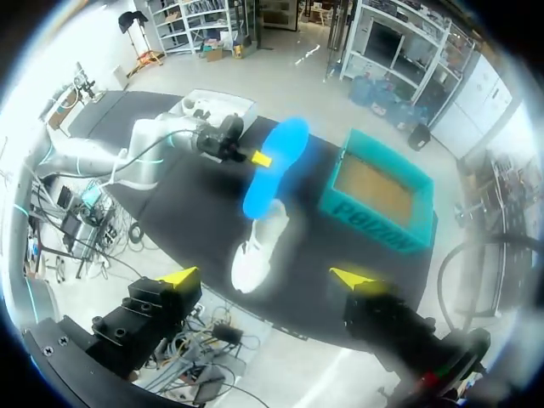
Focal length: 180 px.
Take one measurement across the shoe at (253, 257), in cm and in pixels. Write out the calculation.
Actual span: about 28.0 cm
Edges: (241, 291), (276, 198)
Span in the image = sqrt((276 - 241)^2 + (291 - 198)^2) = 99 px
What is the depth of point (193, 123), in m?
0.41
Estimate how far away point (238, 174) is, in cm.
65.2
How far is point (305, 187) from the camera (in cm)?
62.8
